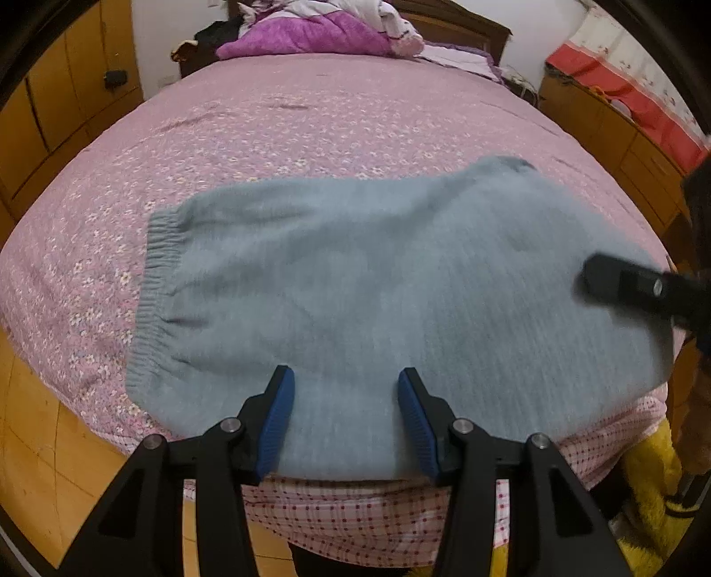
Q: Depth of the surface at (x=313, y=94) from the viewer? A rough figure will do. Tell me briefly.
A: 350 mm, roughly.
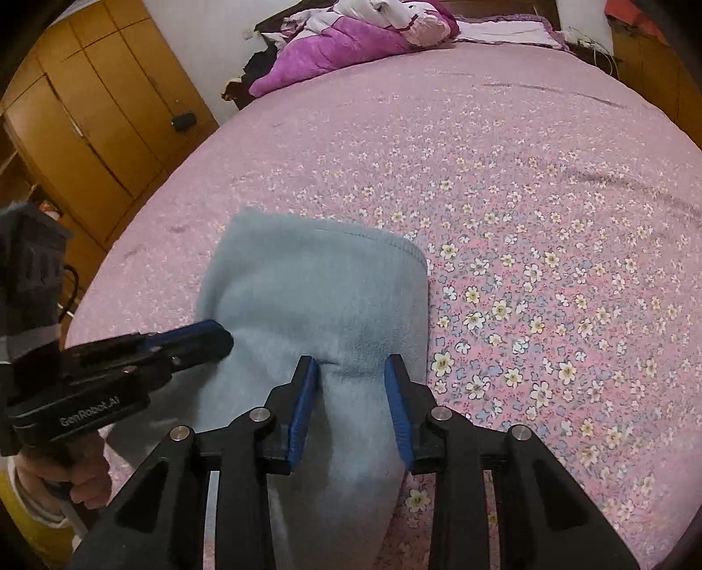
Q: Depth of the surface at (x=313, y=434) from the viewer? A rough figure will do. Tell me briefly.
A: 99 mm, roughly.
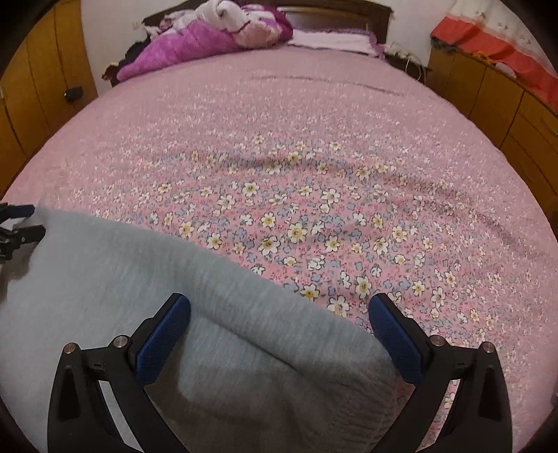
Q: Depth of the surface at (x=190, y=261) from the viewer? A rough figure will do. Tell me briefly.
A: 100 mm, roughly.
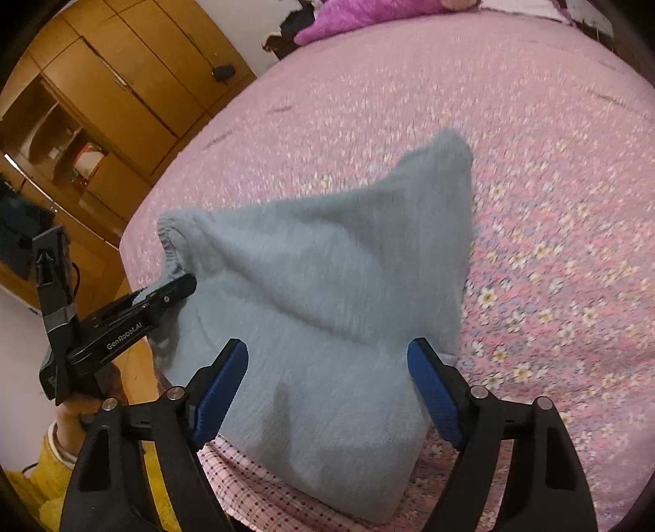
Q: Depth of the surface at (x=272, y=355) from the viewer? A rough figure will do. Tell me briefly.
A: 151 mm, roughly.
